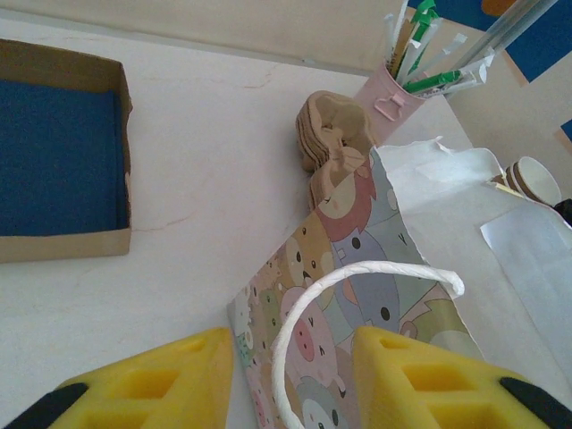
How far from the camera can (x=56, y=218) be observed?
0.329 metres

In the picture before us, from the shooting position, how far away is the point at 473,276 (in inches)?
9.41

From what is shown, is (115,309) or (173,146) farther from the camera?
(173,146)

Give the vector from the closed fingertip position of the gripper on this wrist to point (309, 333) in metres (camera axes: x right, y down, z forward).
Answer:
(0.013, 0.039, 0.122)

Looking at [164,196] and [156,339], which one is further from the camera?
[164,196]

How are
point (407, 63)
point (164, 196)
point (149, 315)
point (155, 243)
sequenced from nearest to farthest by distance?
1. point (149, 315)
2. point (155, 243)
3. point (164, 196)
4. point (407, 63)

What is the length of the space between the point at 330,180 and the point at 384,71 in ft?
0.655

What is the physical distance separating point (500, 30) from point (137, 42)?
2.352 feet

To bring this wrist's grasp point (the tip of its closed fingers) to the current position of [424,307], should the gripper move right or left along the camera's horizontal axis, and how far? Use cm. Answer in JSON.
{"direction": "right", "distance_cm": 5.4}

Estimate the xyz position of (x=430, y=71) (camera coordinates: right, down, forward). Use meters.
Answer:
(0.333, -0.331, 0.809)

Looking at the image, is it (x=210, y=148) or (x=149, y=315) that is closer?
(x=149, y=315)

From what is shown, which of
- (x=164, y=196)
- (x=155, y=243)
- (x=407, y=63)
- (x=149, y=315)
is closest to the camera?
(x=149, y=315)

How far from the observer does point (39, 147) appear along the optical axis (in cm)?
35.3

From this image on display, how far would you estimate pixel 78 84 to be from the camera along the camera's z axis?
395 millimetres

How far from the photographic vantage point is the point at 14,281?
0.299 m

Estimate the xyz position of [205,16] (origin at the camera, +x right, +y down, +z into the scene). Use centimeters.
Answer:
(-12.4, -30.2, 53.3)

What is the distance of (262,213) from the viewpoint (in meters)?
0.439

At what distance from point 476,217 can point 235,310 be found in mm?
227

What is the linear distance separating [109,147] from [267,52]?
1.188 feet

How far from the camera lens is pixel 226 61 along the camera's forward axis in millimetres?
544

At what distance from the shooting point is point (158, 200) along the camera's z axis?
0.389m

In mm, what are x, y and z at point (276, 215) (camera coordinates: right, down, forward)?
(-13, 2, 447)

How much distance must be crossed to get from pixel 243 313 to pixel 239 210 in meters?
0.143

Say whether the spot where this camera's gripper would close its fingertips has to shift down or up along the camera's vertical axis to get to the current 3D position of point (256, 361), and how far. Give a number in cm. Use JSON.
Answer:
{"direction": "down", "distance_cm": 9.2}

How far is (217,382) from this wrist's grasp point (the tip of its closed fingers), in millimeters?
23

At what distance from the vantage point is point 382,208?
156 millimetres

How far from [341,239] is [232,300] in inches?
7.85
